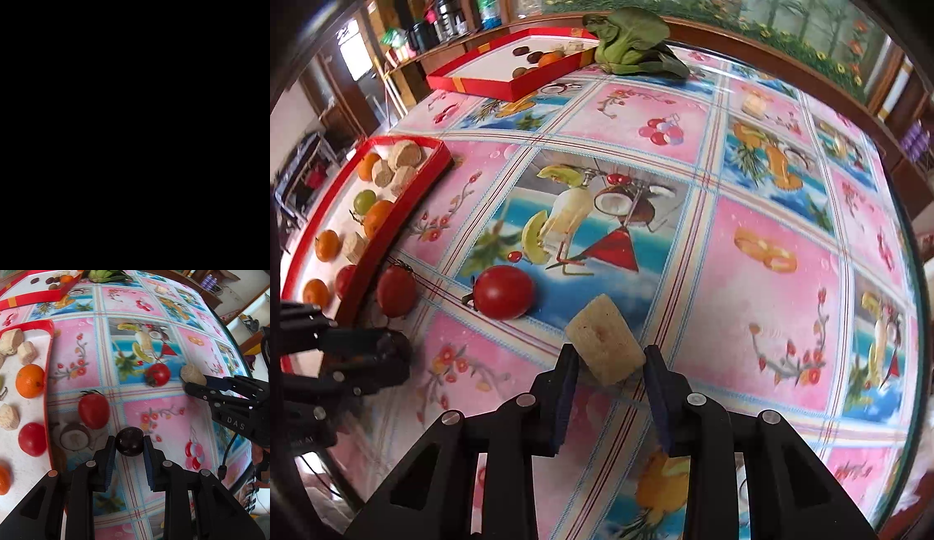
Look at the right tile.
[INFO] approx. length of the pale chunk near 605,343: 3.5 centimeters
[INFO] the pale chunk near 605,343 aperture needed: 2.4 centimeters
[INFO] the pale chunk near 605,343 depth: 10.4 centimeters
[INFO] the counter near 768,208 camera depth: 16.6 centimeters
